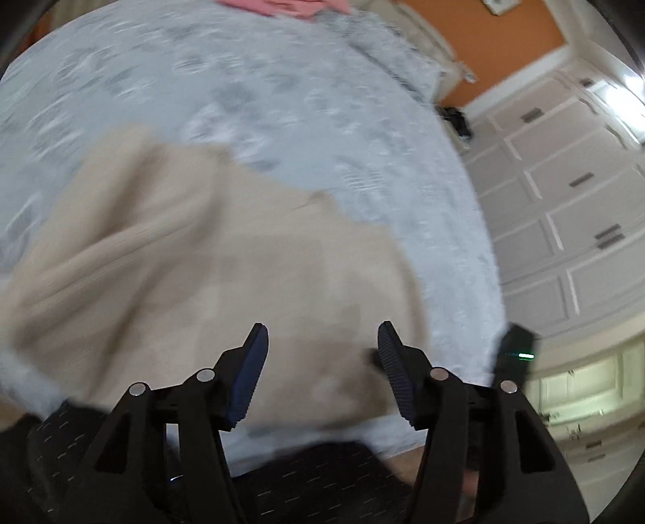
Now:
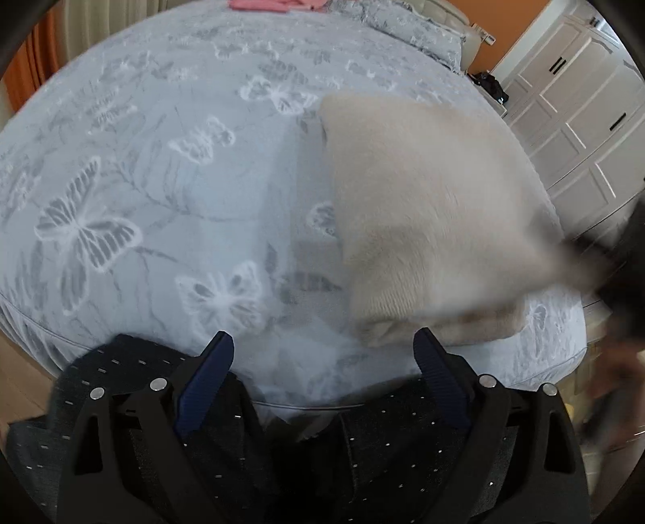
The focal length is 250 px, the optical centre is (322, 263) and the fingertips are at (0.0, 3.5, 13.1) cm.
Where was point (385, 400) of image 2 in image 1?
[288, 464]
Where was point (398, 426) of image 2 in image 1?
[303, 480]
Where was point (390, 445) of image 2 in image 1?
[295, 497]
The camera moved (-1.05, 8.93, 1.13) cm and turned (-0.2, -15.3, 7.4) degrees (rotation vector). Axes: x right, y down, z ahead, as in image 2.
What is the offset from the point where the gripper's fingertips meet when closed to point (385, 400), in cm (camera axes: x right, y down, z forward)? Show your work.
In image 1: (288, 464)
Lens distortion: too large to triangulate
Estimated depth ~ 17.0 cm
Right of the camera ~ 4.9 cm
Down from the camera ~ 10.7 cm
Offset = (right, down, depth) - fingertips = (4.9, 10.7, 17.0) - (0.0, 3.5, 13.1) = (4.9, 7.2, 3.9) cm
Is that point where the fingertips would close? no
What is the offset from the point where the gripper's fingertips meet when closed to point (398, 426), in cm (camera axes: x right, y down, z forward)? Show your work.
In image 1: (303, 480)
Lens distortion: too large to triangulate
Estimated depth ~ 14.7 cm
Right of the camera ~ 5.5 cm
Down from the camera ~ 11.8 cm
Offset = (right, down, depth) - fingertips = (5.5, 11.8, 14.7) - (0.0, 3.5, 13.1) = (5.5, 8.3, 1.6) cm
Is that point where the fingertips would close? no
